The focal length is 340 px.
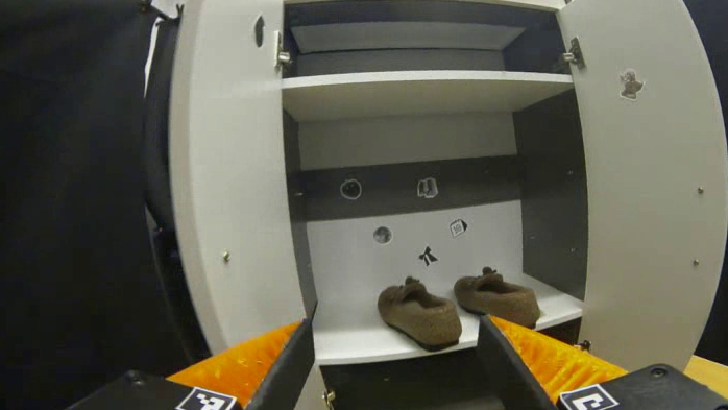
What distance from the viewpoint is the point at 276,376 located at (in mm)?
106

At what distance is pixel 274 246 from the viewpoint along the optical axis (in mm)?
355

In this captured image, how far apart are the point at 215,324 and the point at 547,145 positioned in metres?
0.651

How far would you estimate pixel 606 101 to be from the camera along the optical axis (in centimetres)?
38.2

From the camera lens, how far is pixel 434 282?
74.6 centimetres

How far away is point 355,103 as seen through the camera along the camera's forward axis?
0.575 m

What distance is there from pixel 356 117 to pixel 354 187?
0.174 m

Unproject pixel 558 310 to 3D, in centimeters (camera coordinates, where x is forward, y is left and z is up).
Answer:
(49.7, -33.9, -22.5)

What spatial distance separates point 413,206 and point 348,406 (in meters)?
0.508

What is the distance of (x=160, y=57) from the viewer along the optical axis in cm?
90.6

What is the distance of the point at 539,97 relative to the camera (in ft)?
1.822

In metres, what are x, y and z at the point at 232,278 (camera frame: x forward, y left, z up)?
(0.222, 0.095, -0.060)

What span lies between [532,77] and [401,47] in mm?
357

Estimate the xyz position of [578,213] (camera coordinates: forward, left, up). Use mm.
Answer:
(508, -381, -25)

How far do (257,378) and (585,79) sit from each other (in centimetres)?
59.0

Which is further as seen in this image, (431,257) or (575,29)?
(431,257)

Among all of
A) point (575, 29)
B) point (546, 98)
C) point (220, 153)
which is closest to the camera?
point (220, 153)

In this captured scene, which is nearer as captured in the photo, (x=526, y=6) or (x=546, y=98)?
(x=526, y=6)

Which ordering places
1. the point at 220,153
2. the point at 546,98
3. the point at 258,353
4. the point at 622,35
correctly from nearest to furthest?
the point at 258,353 < the point at 220,153 < the point at 622,35 < the point at 546,98

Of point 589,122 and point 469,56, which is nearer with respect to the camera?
point 589,122

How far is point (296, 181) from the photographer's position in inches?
25.62

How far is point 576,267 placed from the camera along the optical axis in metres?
0.521

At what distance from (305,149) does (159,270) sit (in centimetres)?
71.8
